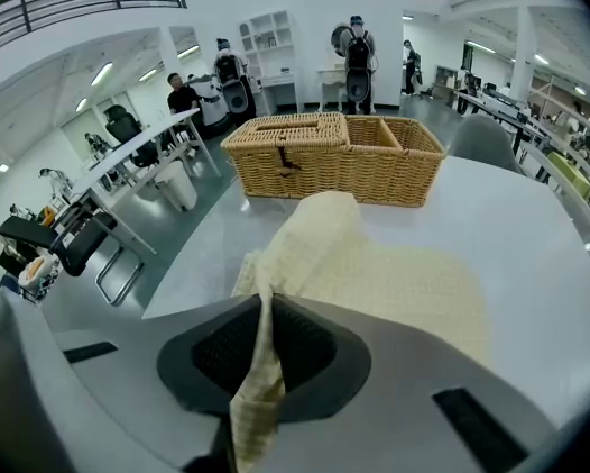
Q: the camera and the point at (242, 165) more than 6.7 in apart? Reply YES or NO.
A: YES
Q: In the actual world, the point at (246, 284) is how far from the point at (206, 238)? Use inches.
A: 4.6 in
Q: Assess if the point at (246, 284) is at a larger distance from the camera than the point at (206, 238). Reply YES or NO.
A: NO
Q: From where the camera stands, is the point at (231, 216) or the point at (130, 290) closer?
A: the point at (231, 216)
